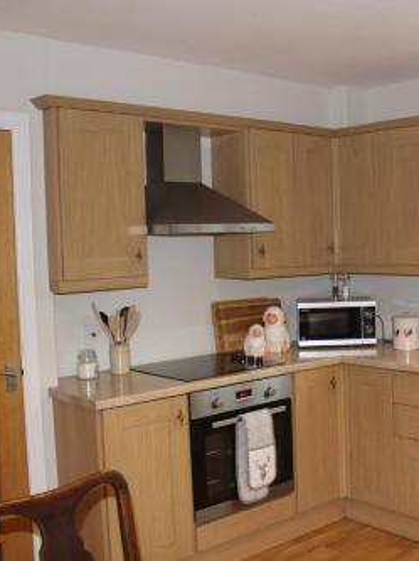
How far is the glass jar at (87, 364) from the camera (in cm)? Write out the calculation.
Opposite edges: (87, 349), (87, 380)
True size ≈ 13.5 cm
Size in pixels = 380 - 349 = 31 px
Focal length ≈ 770 px
Distance from the camera = focal length * true size / size in pixels = 770 * 13.5 / 31 = 335.3 cm
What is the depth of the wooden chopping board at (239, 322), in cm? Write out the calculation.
Opposite edges: (210, 305), (281, 305)
True size ≈ 37.0 cm
Size in pixels = 281 - 210 = 71 px
Distance from the camera = focal length * true size / size in pixels = 770 * 37.0 / 71 = 401.3 cm
